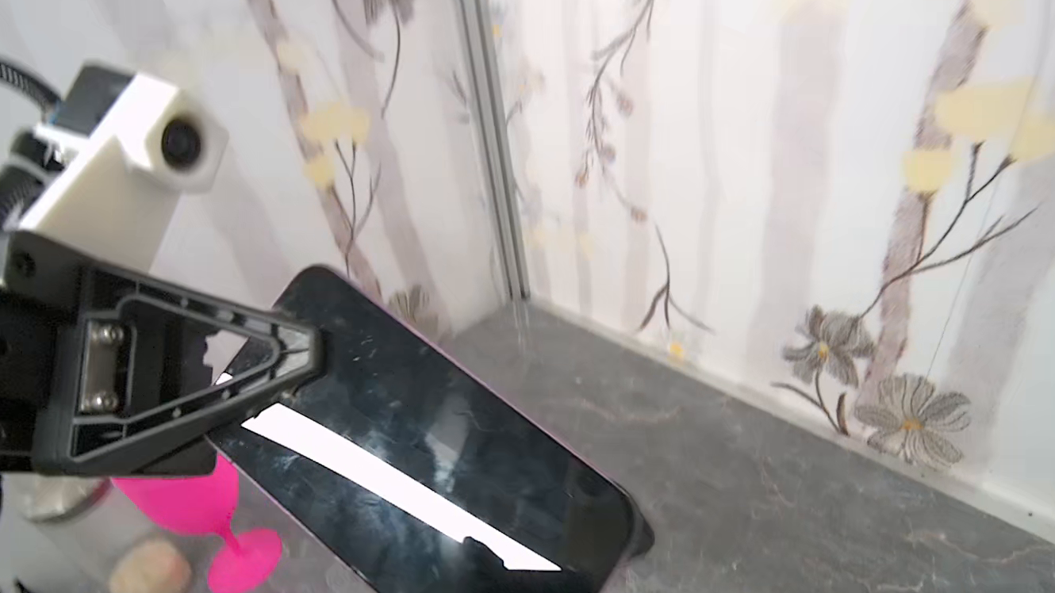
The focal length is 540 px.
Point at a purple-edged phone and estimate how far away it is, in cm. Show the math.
Position in the image: (489, 533)
Edge pixels: (352, 567), (490, 390)
Span in the image = √((490 - 352)² + (567 - 390)²) = 224 px
True span ≈ 6.8 cm
Depth = focal length · true span / span in the image = 540 · 6.8 / 224 = 16.4 cm
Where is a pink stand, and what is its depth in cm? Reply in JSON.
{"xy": [193, 506], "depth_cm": 49.2}
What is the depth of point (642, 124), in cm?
64.5
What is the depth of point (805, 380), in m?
0.637
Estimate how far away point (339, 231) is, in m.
0.715
